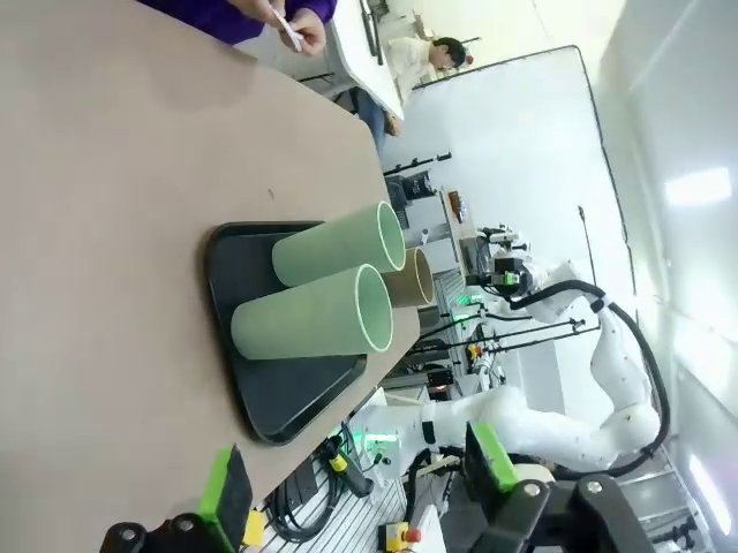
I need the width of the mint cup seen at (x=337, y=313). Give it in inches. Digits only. 2.8
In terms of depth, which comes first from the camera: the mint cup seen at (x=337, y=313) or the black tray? mint cup
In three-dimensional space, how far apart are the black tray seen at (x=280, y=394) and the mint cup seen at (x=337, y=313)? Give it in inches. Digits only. 6.7
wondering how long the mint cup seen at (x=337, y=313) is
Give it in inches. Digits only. 6.6
